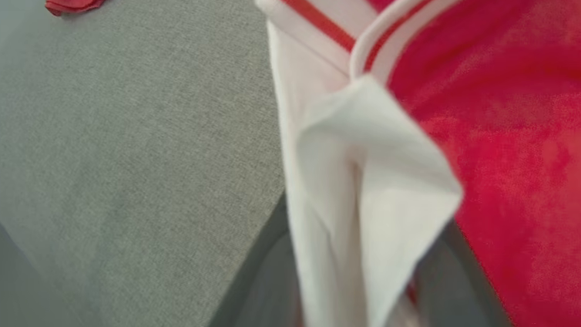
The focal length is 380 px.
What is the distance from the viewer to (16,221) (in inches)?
12.38

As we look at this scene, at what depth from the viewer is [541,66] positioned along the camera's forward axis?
0.11 m

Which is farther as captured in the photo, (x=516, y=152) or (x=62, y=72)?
(x=62, y=72)

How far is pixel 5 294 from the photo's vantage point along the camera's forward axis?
88.1 cm

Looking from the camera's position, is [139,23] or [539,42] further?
[139,23]

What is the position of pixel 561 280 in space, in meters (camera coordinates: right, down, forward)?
(0.084, 0.037, 0.112)

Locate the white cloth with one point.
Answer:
(353,194)

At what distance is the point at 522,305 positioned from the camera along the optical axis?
0.12 m

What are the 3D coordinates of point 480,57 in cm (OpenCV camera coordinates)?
(5.7, -3.2, 10.7)

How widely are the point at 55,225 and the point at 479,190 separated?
0.890 feet

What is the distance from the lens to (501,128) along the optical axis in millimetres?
129

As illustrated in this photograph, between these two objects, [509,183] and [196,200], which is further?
[196,200]

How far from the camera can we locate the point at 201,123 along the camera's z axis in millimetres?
227

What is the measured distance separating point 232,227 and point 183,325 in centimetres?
5.3

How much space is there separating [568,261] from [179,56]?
0.24 m

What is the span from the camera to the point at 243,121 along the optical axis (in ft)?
0.69

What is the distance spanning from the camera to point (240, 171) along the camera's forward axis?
0.20 meters

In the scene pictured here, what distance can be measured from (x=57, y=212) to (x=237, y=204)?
0.515 ft
